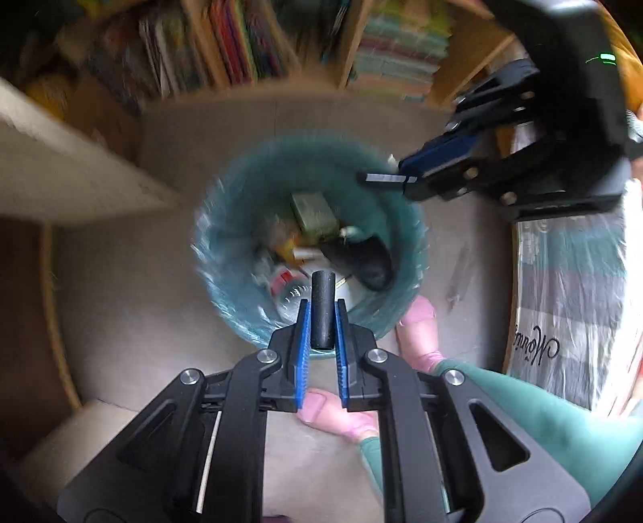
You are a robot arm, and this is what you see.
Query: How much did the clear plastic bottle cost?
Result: Can't tell from the photo.
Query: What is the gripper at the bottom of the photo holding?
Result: A small black cylinder
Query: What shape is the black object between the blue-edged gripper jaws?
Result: Cylindrical
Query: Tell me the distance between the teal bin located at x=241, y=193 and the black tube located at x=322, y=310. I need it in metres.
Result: roughly 0.228m
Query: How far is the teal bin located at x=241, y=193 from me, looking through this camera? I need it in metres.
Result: roughly 0.292m
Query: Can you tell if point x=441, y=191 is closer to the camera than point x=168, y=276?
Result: yes
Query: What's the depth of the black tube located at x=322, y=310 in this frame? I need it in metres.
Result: roughly 0.115m
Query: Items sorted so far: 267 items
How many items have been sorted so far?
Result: 267 items
